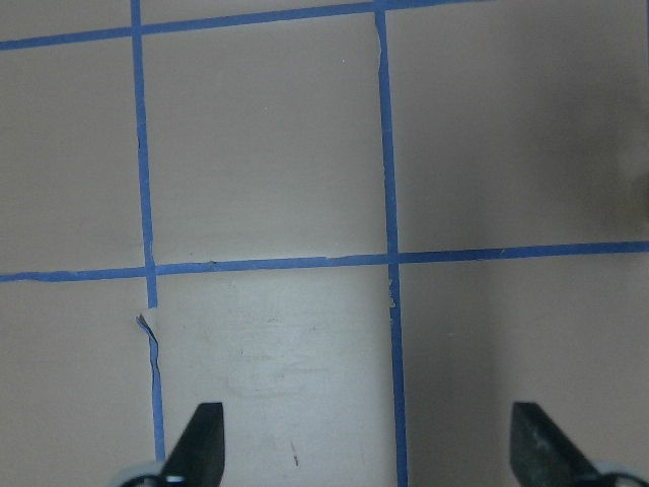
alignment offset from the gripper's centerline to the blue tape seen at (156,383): Left 0.18 m / down 0.11 m.
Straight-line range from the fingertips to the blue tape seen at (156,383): 0.37 m.
